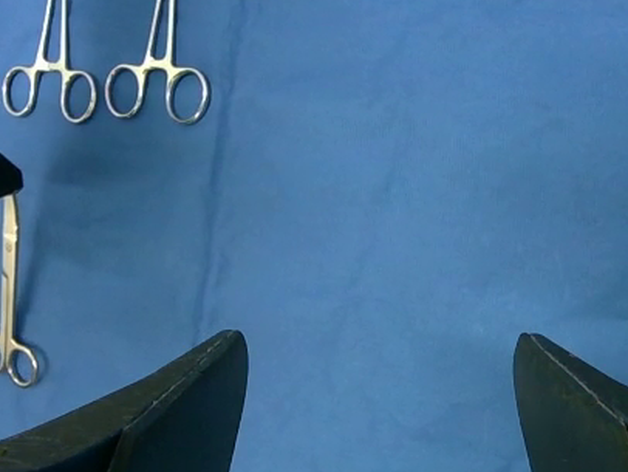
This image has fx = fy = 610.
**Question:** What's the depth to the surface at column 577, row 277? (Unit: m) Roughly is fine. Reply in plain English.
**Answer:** The range from the camera to the surface at column 577, row 277 is 0.26 m.

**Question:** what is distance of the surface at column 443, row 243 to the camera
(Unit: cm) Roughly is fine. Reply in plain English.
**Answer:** The depth of the surface at column 443, row 243 is 29 cm.

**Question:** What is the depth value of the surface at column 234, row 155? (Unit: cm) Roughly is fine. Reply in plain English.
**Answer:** The surface at column 234, row 155 has a depth from the camera of 34 cm.

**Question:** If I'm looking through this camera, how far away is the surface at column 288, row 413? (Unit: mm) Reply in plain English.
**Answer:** Relative to the camera, the surface at column 288, row 413 sits at a depth of 323 mm.

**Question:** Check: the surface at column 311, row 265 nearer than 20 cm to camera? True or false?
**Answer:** False

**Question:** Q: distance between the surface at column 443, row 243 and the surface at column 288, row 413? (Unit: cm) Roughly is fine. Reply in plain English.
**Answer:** The actual distance between the surface at column 443, row 243 and the surface at column 288, row 413 is close to 12 cm.

